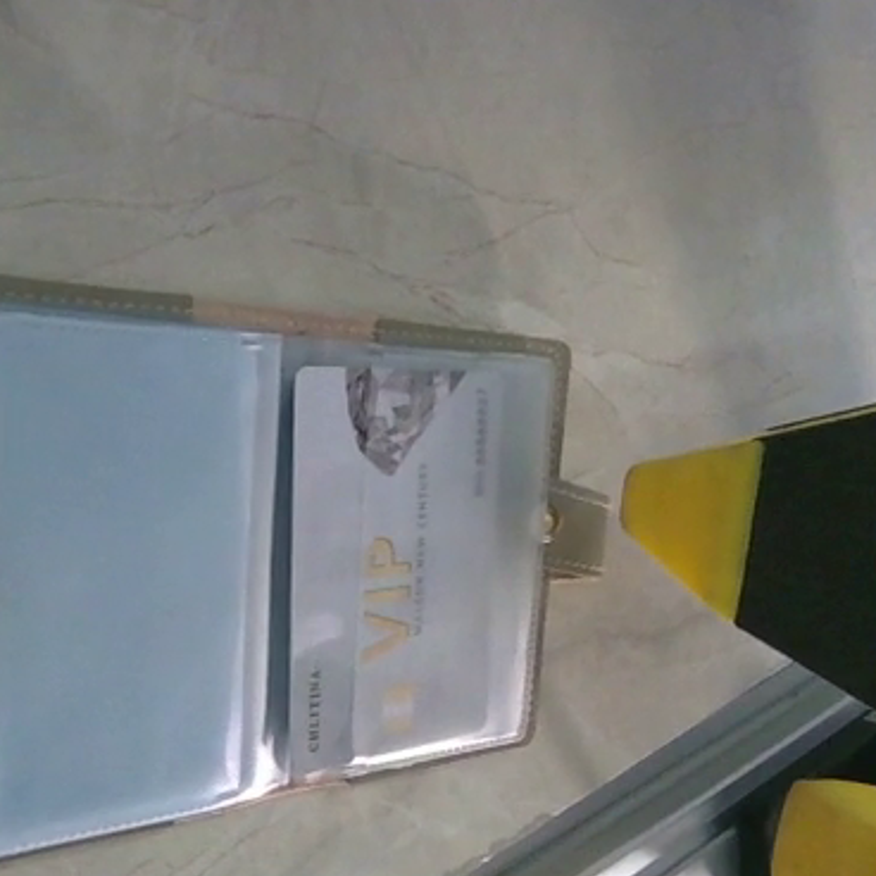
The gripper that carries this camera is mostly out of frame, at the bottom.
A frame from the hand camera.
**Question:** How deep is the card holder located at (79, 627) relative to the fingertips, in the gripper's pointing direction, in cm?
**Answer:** The card holder located at (79, 627): 7.0 cm.

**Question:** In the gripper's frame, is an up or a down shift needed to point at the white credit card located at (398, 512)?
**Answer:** The gripper should go down.

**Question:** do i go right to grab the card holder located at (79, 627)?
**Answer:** no

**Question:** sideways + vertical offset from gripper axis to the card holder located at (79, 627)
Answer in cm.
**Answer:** It's 5.1 cm left and 2.4 cm down in the gripper's frame.

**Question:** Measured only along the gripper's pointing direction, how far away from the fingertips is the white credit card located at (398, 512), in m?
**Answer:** 0.111 m in the pointing direction.

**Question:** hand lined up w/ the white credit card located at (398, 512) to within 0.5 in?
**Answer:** no

